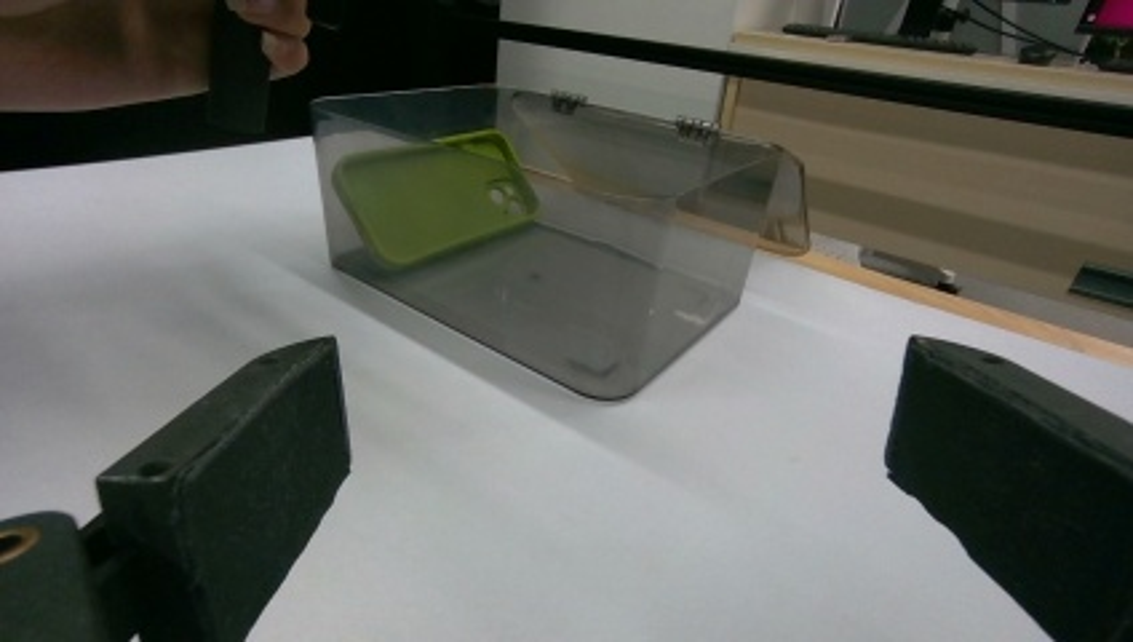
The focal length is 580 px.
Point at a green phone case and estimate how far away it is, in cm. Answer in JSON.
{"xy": [434, 196], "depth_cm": 28.3}
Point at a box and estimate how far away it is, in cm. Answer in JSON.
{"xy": [557, 220], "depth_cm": 24.3}
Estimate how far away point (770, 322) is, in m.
0.358
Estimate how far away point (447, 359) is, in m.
0.292
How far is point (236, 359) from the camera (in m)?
0.276
